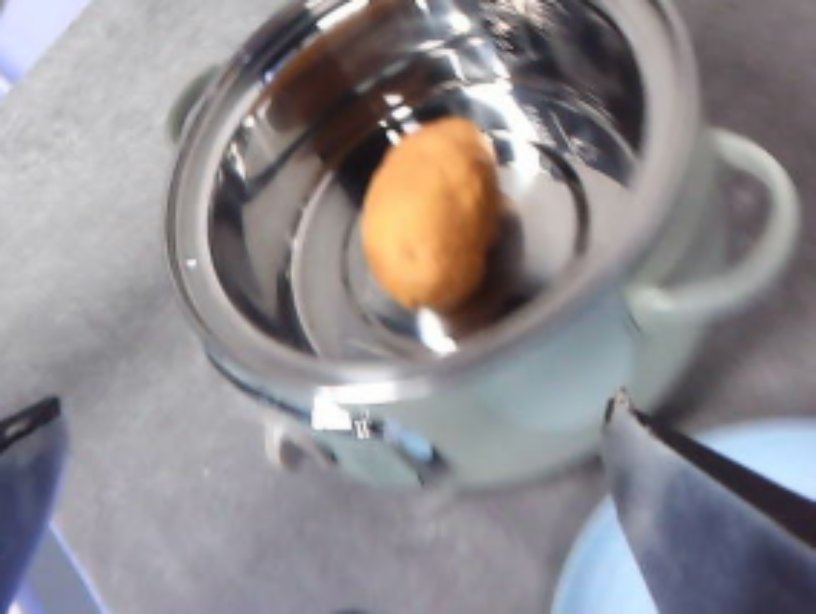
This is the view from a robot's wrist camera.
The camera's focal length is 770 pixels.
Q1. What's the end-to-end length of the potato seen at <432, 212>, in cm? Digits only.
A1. 9.3

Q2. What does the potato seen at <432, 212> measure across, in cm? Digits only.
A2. 6.6

